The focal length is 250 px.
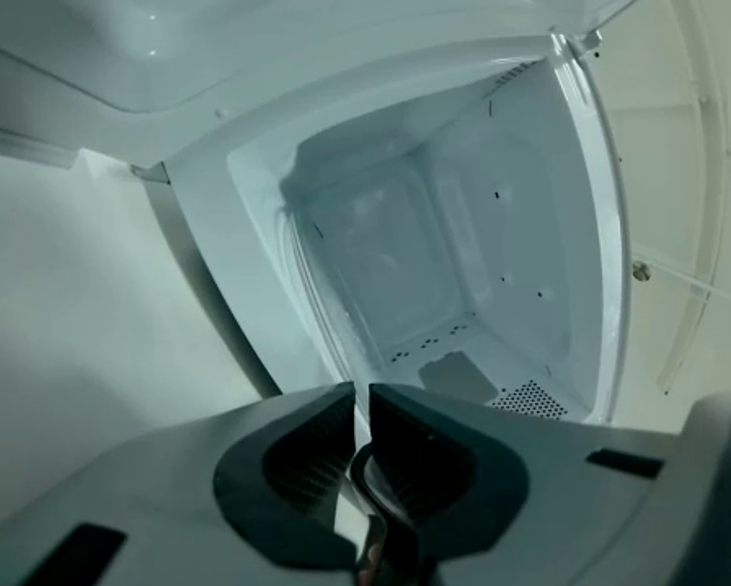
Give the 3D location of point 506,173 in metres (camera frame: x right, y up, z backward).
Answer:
(0.123, 0.100, -0.179)

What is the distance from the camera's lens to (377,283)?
0.360m

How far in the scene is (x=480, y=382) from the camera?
26.3cm

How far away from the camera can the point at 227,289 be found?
9.6 cm

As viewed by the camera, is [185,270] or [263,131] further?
[185,270]

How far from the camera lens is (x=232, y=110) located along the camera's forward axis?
0.060 m

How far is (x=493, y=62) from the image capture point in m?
0.077

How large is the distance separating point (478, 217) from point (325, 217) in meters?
0.203

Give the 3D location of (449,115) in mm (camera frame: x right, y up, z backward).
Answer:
(73, 149, -169)

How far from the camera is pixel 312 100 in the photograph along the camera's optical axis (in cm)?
7.3

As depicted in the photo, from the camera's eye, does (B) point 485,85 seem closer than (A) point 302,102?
No

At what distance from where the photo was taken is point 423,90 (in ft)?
0.289

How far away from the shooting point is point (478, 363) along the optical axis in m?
0.290

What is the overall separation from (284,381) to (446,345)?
0.282m

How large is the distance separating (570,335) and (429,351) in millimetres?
194

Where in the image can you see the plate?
(317, 284)

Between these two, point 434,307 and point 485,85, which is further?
point 434,307

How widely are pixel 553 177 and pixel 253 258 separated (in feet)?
0.589
